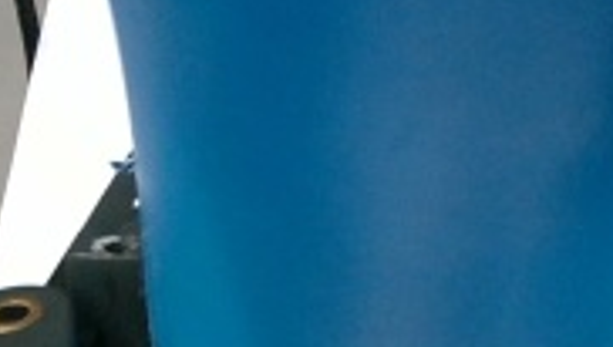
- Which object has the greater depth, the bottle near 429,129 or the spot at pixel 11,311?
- the spot at pixel 11,311
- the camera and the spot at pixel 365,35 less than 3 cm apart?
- nope
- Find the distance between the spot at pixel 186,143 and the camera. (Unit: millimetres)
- 54 mm
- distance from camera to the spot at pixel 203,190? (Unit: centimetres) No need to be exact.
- 6 cm
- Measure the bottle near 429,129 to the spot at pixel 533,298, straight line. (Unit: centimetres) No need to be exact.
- 2 cm
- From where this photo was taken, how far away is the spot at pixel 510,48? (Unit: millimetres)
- 43 mm
